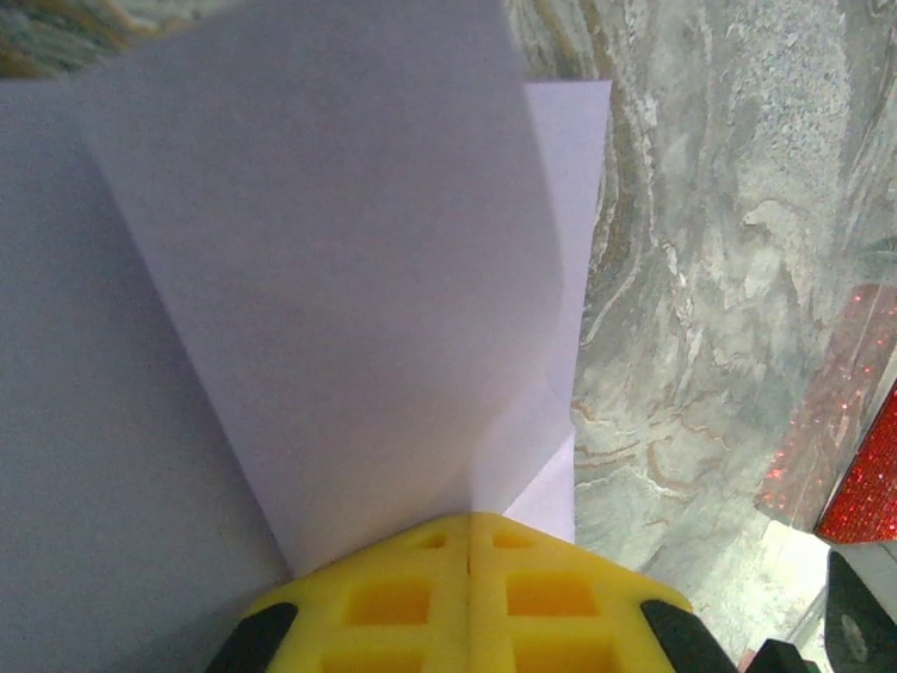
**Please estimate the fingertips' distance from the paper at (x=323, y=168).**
6.5 centimetres

